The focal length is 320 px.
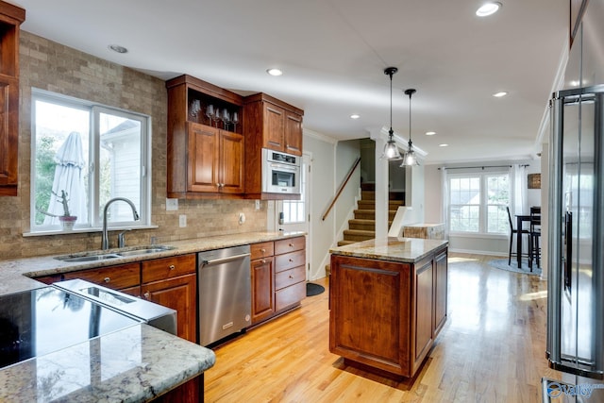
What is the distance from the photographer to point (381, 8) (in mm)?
1878

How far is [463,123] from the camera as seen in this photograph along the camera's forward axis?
15.1 feet

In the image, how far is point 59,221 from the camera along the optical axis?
2.42 m

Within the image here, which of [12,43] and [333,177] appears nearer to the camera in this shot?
[12,43]

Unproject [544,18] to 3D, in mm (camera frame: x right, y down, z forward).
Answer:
(1459, -1103, 1948)

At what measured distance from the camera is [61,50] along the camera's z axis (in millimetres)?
2396

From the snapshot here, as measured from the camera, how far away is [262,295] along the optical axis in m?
3.33

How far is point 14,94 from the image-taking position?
6.20ft

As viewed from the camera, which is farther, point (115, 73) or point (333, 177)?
point (333, 177)

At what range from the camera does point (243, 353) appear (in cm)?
273

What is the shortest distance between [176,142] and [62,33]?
3.64ft

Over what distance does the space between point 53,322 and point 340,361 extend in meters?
2.13

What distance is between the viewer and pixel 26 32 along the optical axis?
2207 millimetres

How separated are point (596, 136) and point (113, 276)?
8.04 ft

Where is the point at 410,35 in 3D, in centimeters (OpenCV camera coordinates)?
(73, -113, 219)

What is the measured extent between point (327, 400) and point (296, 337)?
39.9 inches

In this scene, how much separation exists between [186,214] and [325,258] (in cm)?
299

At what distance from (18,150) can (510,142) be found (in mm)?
6851

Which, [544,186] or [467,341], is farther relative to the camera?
[544,186]

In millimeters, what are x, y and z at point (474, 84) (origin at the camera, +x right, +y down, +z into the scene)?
(1645, -1118, 3088)

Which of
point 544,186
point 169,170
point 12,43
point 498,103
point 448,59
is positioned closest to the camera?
point 12,43

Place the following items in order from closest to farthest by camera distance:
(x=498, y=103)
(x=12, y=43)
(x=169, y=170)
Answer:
(x=12, y=43)
(x=169, y=170)
(x=498, y=103)

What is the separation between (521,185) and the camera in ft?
24.4
